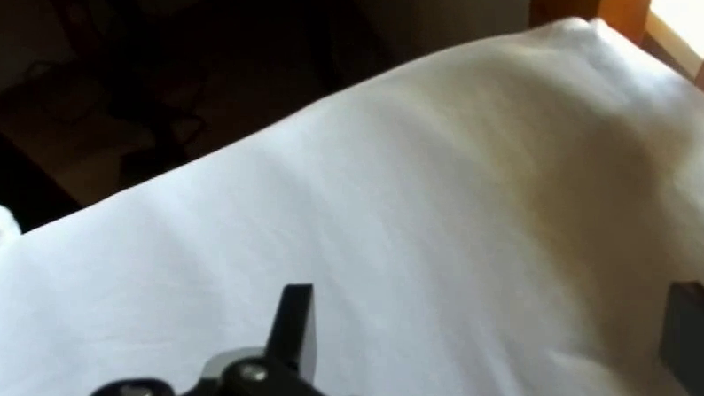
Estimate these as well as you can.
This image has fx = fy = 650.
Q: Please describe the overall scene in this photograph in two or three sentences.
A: A broad surface covered in pale fabric fills most of the view, with soft light and a brownish shadow falling across its right side. Dark gripper parts are visible along the bottom and right edges. The background at the upper left is very dim, while a piece of orange-brown wood appears at the upper right.
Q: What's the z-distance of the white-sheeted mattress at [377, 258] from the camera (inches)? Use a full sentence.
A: From the viewpoint of this photo, the white-sheeted mattress at [377, 258] is 10.3 inches away.
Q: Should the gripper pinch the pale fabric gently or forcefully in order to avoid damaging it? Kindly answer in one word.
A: Gently
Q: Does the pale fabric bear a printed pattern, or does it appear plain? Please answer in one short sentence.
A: The fabric appears plain, with no visible printed pattern.
